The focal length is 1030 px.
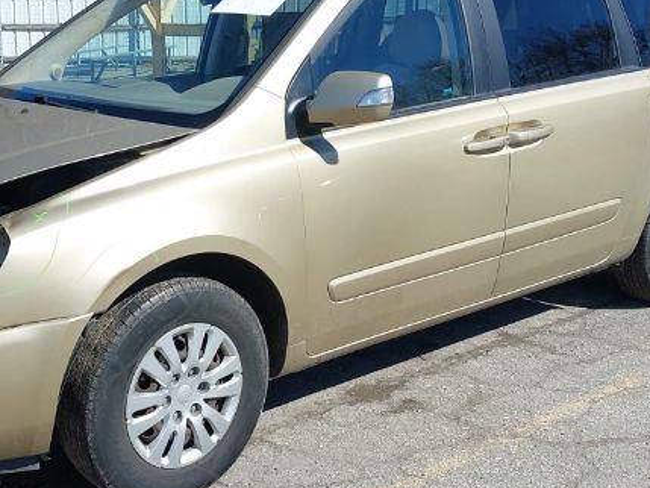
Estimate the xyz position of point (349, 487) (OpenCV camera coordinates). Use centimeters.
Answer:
(8, 84, 363)

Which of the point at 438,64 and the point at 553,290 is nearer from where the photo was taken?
the point at 438,64

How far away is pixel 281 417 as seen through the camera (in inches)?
165

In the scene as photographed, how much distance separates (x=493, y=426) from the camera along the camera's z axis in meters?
4.16

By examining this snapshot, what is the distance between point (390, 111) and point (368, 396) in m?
1.27

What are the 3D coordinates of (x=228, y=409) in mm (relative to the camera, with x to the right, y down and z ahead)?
(-333, 566, 3522)

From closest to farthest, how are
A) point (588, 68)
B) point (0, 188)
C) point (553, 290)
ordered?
point (0, 188), point (588, 68), point (553, 290)

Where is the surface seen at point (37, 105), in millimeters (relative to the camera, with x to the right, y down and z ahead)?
(-1138, -548, 3976)

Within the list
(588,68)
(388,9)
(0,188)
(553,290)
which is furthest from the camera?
(553,290)

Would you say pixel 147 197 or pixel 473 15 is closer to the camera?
pixel 147 197

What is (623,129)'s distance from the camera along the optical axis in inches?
194

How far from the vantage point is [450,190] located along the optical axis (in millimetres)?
4142

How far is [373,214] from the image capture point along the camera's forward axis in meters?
3.87

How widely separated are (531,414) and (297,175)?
1.47m

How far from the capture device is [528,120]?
443 cm

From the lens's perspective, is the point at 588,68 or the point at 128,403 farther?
the point at 588,68

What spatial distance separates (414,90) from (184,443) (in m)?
1.66

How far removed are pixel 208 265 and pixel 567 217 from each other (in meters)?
1.97

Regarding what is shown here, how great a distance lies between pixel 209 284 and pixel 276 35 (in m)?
1.03

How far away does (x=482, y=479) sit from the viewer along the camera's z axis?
3720 millimetres

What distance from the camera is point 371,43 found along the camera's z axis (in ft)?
13.1

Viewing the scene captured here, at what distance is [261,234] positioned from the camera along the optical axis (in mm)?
3490

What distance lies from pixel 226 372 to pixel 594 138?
2224 millimetres
